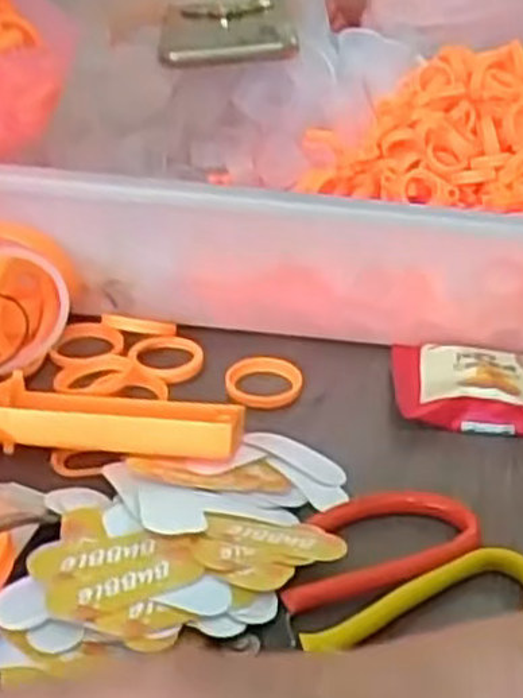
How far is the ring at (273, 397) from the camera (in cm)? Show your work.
Edges: (224, 382), (304, 382)
True size ~ 3.7 cm
Size in the image = 304 - 224 = 80 px
Focal length ~ 960 px
Distance = focal length * true size / size in the image = 960 * 3.7 / 80 = 44.4 cm
